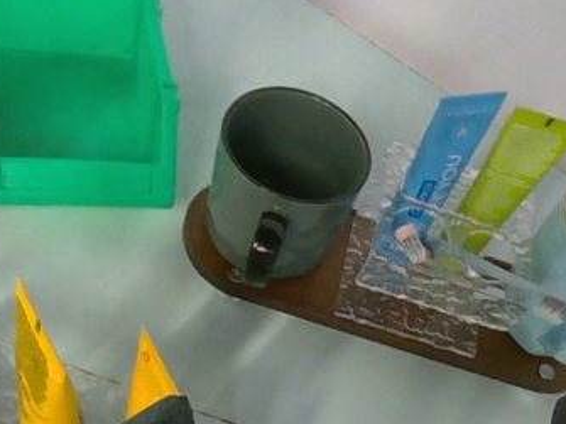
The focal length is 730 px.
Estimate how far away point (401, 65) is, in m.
0.660
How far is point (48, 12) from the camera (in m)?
0.517
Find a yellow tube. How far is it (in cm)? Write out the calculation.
Position in the image: (538, 137)
Endpoints: (462, 222), (552, 117)
Apparent size = sqrt((552 - 462)^2 + (222 - 117)^2) = 138 px
Real size ≈ 8.1 cm
Depth = focal length * real size / apparent size = 730 * 8.1 / 138 = 42.8 cm
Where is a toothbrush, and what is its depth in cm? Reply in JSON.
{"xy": [558, 309], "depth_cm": 43.5}
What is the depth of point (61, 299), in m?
0.441
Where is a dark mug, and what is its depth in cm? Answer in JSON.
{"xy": [294, 154], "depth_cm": 47.3}
